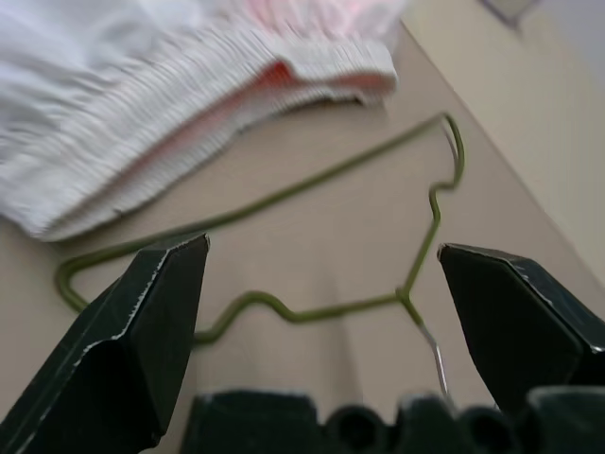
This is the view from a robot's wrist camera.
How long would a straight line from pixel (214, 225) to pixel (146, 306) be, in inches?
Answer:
Best guess: 4.1 in.
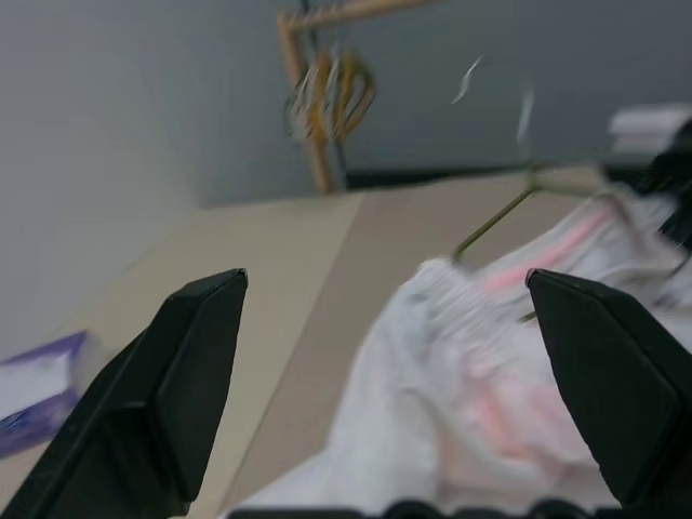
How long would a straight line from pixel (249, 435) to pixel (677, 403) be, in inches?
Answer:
Best guess: 13.9 in.
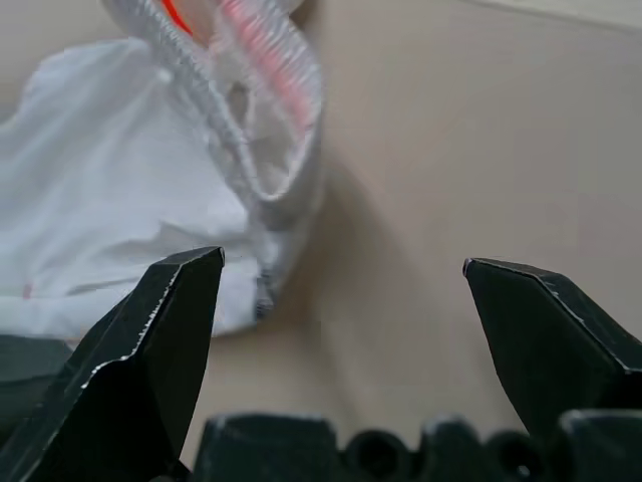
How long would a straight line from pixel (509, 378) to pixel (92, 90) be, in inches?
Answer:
Best guess: 13.7 in.
